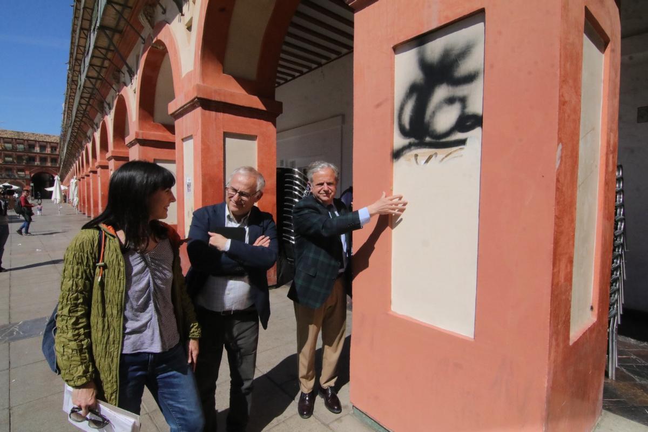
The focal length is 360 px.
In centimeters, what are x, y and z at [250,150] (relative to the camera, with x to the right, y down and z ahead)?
(-112, -99, 543)

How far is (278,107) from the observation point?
5629 millimetres

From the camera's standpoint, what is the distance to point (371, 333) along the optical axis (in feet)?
7.64

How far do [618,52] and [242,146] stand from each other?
4367 mm

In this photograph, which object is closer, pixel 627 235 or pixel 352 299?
pixel 352 299

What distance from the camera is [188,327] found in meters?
1.88

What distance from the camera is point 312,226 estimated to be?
225 cm

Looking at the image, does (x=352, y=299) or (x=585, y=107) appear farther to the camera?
(x=352, y=299)

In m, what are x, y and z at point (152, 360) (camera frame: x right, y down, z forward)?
(-0.77, 0.64, 1.60)

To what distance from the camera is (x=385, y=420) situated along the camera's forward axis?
7.40ft

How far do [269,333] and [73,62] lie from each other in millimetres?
13754

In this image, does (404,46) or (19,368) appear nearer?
(404,46)

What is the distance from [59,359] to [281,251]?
3818 millimetres

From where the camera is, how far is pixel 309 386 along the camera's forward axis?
2.54 m

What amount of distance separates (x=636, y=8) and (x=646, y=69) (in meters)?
0.70

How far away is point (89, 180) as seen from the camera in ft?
65.1

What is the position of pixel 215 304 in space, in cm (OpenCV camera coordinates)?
(-63, 51, 207)

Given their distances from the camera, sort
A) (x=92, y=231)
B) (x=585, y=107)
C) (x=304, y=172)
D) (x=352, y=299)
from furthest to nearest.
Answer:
(x=304, y=172) → (x=352, y=299) → (x=585, y=107) → (x=92, y=231)

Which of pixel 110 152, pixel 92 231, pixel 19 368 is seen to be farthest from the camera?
pixel 110 152

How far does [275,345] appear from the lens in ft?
12.0

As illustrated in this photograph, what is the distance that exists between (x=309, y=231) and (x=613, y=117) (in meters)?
1.96

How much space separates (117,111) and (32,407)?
10221 millimetres

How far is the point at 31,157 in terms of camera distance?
6297cm
